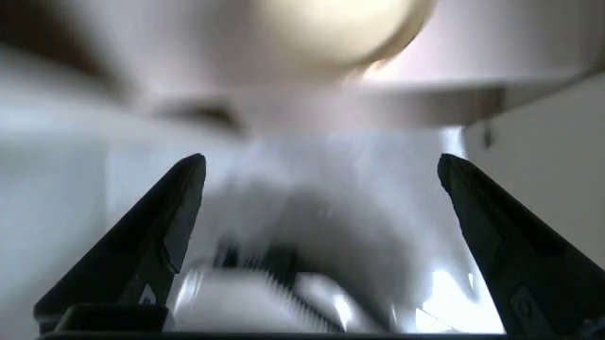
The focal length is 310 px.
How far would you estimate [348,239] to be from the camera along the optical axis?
688 mm

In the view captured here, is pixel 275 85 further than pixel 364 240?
No

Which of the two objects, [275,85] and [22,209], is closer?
[275,85]

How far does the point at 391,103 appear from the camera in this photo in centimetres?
50.1

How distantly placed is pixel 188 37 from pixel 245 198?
1.612ft

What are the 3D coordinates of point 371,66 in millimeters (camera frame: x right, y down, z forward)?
(58, -84, 253)

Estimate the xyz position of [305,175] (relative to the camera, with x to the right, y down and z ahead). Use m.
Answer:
(0.012, 0.013, 0.704)

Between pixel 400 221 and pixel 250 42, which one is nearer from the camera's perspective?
pixel 250 42

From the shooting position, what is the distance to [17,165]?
1.903 feet

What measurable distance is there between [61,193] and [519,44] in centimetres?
82.1

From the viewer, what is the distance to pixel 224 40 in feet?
0.903

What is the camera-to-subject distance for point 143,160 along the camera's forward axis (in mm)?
773

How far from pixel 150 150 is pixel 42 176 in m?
0.219

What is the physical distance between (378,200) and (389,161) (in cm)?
9.0

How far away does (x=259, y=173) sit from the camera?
72.3cm

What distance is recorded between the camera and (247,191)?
28.76 inches

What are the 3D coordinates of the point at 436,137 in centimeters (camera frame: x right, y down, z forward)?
(28.4, -6.7, 64.7)

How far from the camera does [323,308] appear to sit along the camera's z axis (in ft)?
1.453

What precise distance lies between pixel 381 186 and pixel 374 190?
16mm

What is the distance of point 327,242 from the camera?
27.43 inches
